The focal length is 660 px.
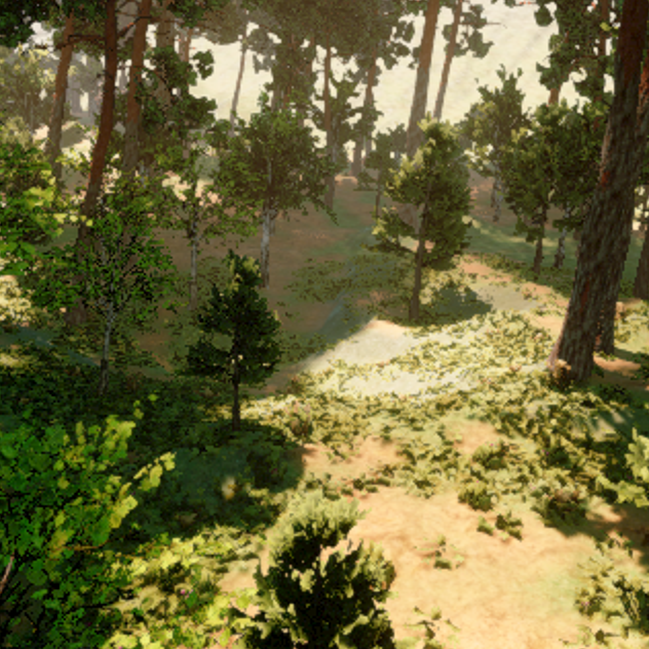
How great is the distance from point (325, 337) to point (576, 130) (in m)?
19.4

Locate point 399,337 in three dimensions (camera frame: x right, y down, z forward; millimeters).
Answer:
(2924, 389, 24748)

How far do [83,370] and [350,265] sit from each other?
18.7 meters

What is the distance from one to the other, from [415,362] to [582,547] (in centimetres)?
1151

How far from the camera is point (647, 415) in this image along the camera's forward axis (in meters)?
14.5

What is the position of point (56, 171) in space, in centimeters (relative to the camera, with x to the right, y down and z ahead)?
(-1439, -859, 3721)

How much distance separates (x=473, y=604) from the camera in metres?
10.1

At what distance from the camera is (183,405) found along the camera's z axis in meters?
20.5

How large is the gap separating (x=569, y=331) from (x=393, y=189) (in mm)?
13034

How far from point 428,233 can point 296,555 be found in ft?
74.3

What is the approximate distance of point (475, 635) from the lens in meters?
9.60

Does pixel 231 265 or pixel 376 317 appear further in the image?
pixel 376 317

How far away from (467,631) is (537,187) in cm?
2428

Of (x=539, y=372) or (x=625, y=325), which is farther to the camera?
(x=625, y=325)

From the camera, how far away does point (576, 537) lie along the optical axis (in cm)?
1141

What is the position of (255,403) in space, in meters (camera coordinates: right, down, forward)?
(-1.86, 2.15, 19.94)

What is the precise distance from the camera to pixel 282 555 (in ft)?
22.2

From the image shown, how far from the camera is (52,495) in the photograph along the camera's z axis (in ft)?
15.4

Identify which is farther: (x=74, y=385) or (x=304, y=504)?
(x=74, y=385)

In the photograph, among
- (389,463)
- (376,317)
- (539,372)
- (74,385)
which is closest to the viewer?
(389,463)

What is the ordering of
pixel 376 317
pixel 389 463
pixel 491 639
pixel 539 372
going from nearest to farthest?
pixel 491 639 < pixel 389 463 < pixel 539 372 < pixel 376 317

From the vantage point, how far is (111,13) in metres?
24.4

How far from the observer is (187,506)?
12.3 metres
